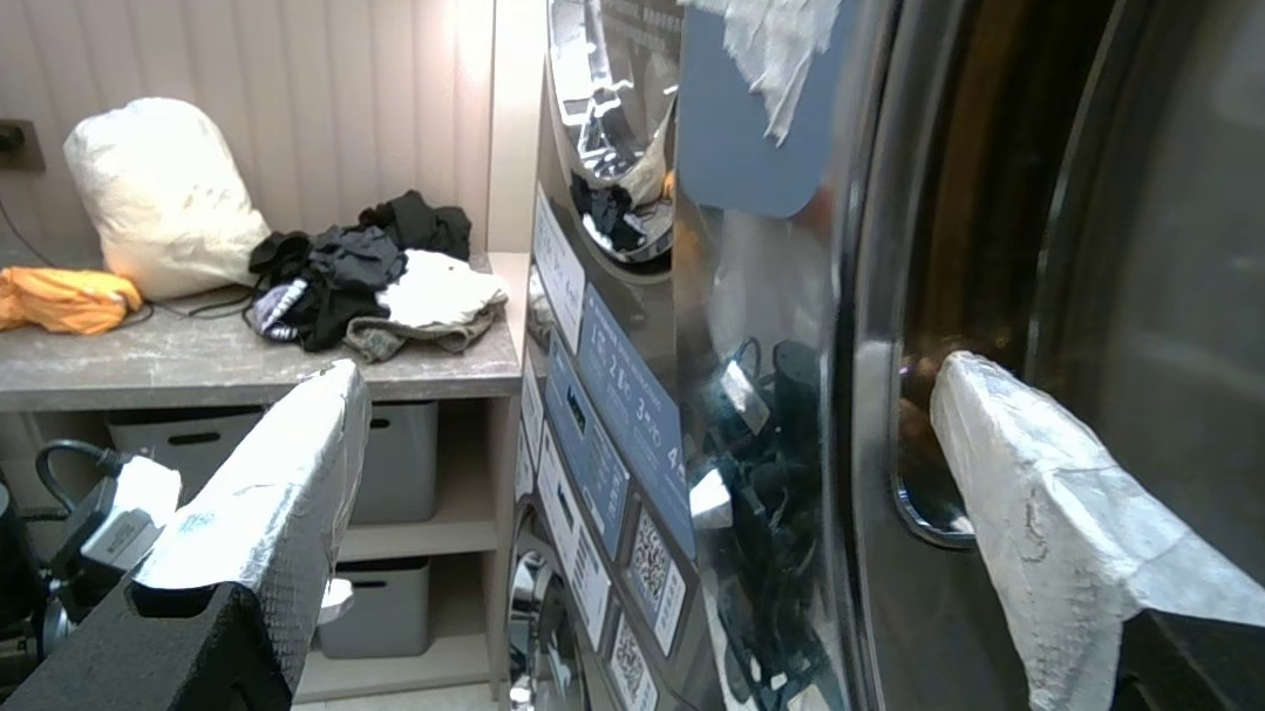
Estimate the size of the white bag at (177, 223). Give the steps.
True size ~ 32.6 cm
Opposite edges: (132, 101), (203, 291)
Size in pixels = sqrt((203 - 132)**2 + (291 - 101)**2) = 203 px
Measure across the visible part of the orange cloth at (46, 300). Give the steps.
True size ~ 9.3 cm
Opposite edges: (46, 328), (47, 269)
Size in pixels = sqrt((47 - 46)**2 + (328 - 269)**2) = 59 px
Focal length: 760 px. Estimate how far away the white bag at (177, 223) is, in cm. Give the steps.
Depth = focal length * true size / size in pixels = 760 * 32.6 / 203 = 122.0 cm
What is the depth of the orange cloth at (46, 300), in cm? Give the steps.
Depth = focal length * true size / size in pixels = 760 * 9.3 / 59 = 119.8 cm
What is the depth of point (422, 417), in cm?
129.7
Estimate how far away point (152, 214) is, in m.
1.221
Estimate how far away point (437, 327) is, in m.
1.211
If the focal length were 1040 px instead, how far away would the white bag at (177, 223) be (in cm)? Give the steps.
Depth = focal length * true size / size in pixels = 1040 * 32.6 / 203 = 167.0 cm
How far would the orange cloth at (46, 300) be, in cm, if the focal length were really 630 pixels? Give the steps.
Depth = focal length * true size / size in pixels = 630 * 9.3 / 59 = 99.3 cm
